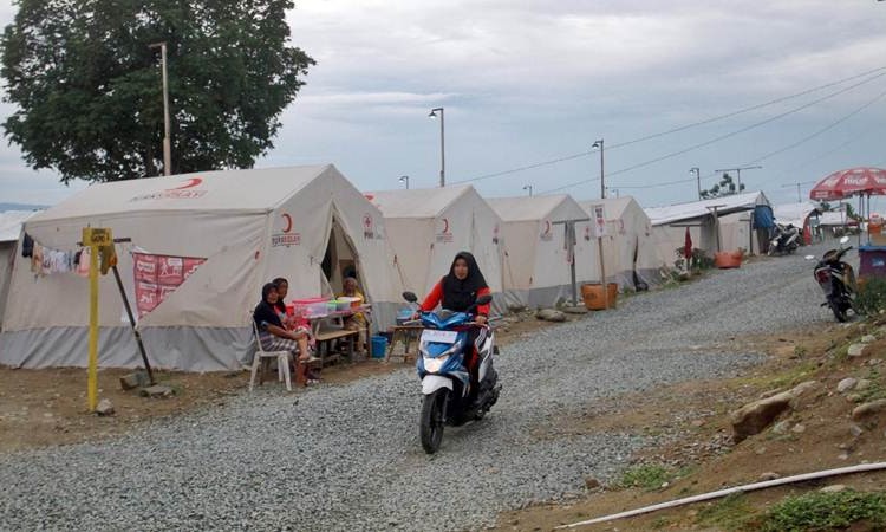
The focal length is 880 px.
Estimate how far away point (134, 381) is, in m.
11.406
